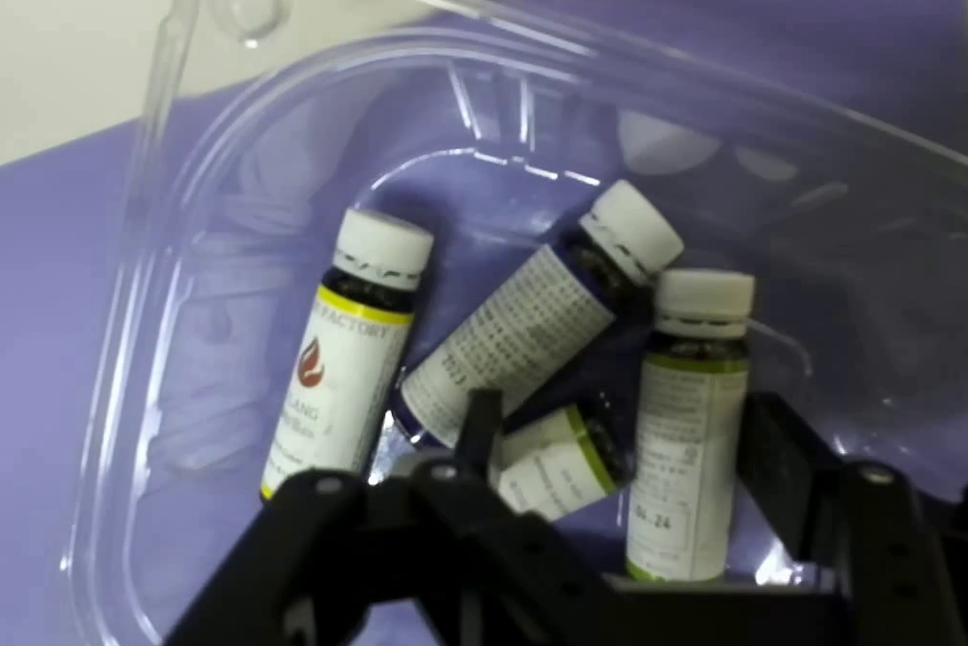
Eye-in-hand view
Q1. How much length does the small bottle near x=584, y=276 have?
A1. Probably 7.9cm.

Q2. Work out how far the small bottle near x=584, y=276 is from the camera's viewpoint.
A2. The small bottle near x=584, y=276 sits about 15.6cm away.

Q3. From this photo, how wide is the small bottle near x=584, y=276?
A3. 2.3cm, roughly.

